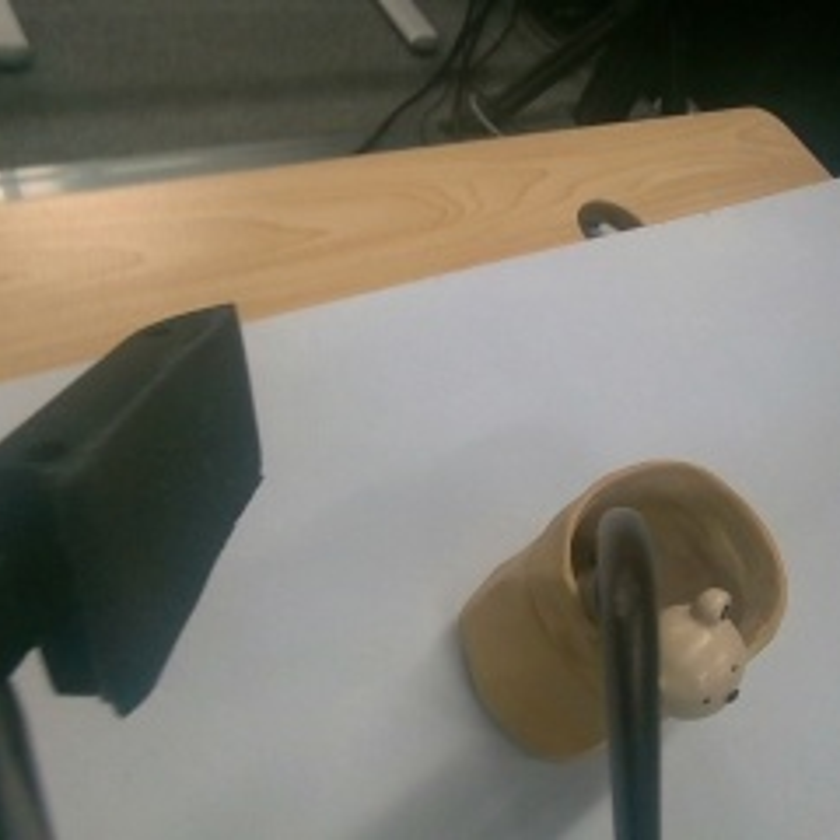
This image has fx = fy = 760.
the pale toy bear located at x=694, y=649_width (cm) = 2.1
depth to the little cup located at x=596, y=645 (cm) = 20.0
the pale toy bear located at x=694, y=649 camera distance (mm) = 180
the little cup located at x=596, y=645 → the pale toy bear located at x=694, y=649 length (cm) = 3.0
